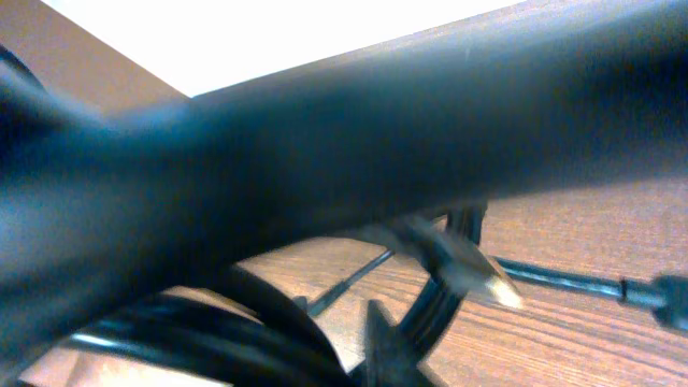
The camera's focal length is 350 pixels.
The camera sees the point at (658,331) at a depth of 269 mm.
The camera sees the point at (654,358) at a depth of 264 mm.
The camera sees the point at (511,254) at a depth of 352 mm.
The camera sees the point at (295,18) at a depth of 610 mm.
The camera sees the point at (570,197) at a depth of 340 mm.
